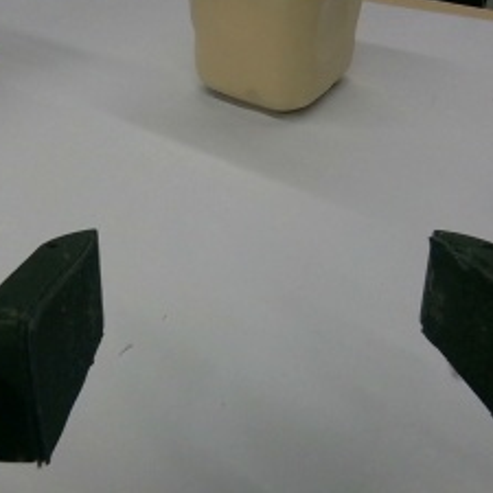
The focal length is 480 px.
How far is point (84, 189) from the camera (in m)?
0.24
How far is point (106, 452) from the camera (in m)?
0.15
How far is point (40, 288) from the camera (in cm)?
7.3
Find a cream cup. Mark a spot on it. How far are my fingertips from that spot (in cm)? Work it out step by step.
Where the fingertips would meet: pixel (258, 257), depth ≈ 11.2 cm
Cream cup: pixel (279, 33), depth ≈ 24.5 cm
Ahead = object depth - fingertip depth = 24.5 - 11.2 = 13.3 cm
Right of the fingertips ≈ 2.2 cm
Down from the fingertips ≈ -10.7 cm
Total distance = √(ahead² + right² + down²) = √(13.3² + 2.2² + (-10.7)²) = 17.2 cm
